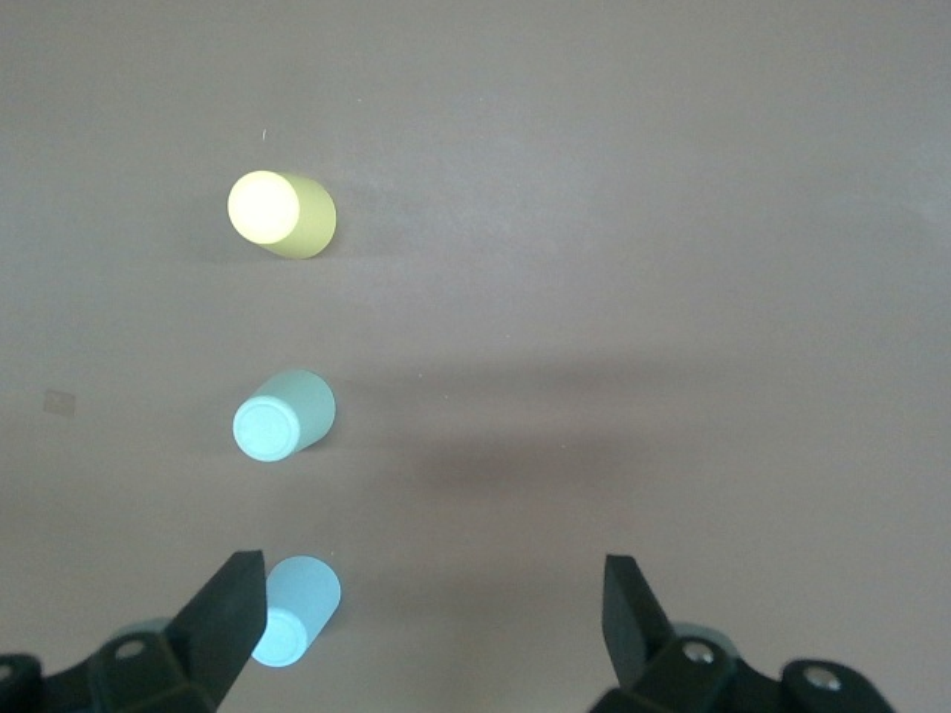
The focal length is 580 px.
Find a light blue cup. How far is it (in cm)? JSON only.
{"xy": [289, 415], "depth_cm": 47.3}
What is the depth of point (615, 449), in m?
0.561
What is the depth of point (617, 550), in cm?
57.6
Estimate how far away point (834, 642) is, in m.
0.589
